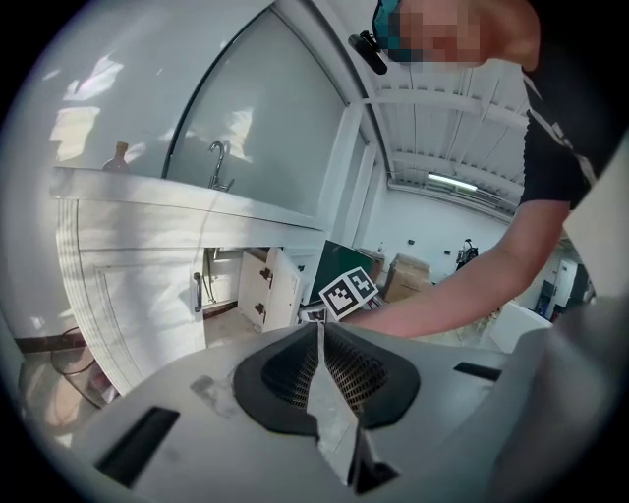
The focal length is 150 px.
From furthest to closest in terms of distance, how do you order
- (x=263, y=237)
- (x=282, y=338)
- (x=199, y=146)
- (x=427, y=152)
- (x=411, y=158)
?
(x=411, y=158)
(x=427, y=152)
(x=199, y=146)
(x=263, y=237)
(x=282, y=338)

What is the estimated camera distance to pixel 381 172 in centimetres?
311.0

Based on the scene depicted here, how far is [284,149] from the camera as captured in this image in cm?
110.0

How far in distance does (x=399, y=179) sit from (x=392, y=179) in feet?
0.889

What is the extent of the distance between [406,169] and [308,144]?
3.280 metres

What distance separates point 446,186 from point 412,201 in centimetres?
106.2

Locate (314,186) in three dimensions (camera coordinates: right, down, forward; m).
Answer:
(-0.031, -0.736, 1.607)

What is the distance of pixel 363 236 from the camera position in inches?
130.74

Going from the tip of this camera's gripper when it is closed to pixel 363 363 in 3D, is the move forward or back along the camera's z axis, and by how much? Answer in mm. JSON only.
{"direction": "back", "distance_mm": 44}

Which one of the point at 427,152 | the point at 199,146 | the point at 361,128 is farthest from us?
the point at 427,152

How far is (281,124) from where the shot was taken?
38.38 inches

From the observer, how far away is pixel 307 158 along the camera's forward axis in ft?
4.481

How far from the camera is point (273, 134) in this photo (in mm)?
957

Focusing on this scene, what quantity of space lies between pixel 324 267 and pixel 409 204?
13.231ft

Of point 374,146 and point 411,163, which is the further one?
point 411,163

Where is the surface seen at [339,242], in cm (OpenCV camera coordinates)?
(41.3, -15.8, 266.6)

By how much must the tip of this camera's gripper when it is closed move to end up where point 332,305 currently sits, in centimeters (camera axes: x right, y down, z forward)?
(2.2, 4.8, 15.7)

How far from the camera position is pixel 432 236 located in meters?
3.583

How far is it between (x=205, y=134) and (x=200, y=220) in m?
0.751

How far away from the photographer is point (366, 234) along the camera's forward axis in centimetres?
333.9

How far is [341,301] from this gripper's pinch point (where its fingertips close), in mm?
157

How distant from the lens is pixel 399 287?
182.9 centimetres

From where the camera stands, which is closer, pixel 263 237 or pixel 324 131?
pixel 263 237

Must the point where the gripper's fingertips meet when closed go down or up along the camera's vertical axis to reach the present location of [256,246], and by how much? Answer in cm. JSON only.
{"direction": "up", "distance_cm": 6.9}

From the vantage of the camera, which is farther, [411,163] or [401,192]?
[401,192]

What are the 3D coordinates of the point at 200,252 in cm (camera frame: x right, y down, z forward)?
(-28.9, 0.5, 31.7)

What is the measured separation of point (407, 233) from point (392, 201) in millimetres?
1011
